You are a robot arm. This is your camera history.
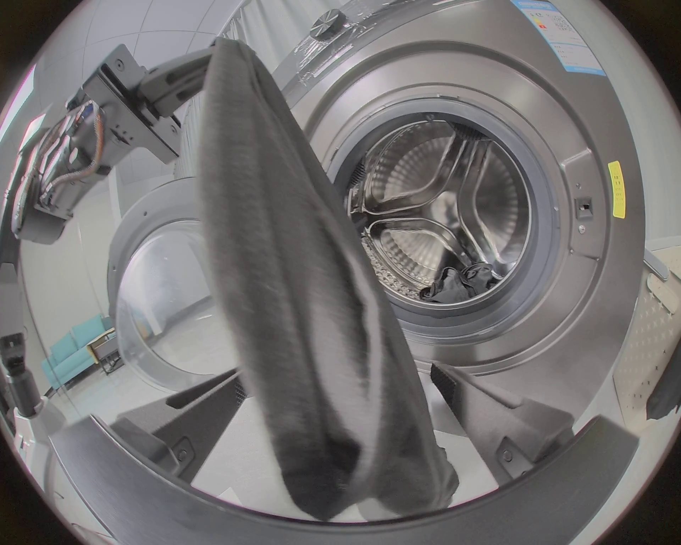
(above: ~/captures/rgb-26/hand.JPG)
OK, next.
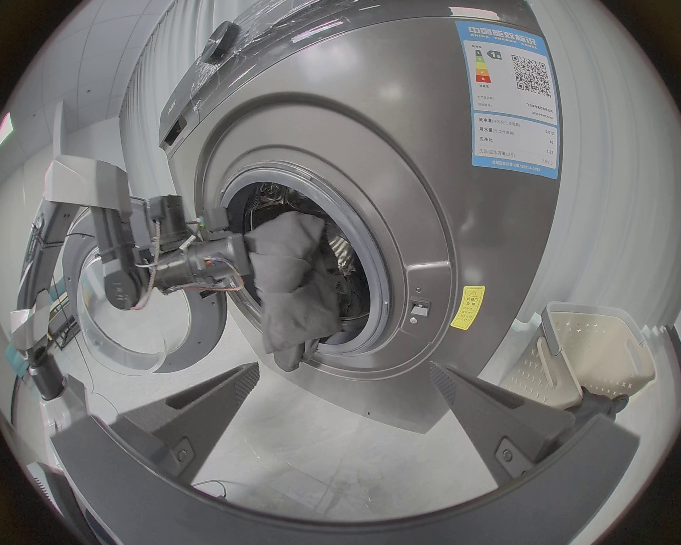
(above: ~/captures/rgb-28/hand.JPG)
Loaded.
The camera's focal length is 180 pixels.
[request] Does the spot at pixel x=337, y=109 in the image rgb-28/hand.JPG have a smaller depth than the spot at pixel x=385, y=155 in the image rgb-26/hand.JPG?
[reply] yes
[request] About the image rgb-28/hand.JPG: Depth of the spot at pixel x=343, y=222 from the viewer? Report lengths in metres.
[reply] 0.174 m
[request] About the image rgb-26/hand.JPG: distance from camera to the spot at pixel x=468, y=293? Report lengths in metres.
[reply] 0.303 m
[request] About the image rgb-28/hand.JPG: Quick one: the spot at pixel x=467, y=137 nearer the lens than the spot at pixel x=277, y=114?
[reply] yes
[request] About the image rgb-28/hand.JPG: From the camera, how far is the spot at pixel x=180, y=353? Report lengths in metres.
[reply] 0.349 m
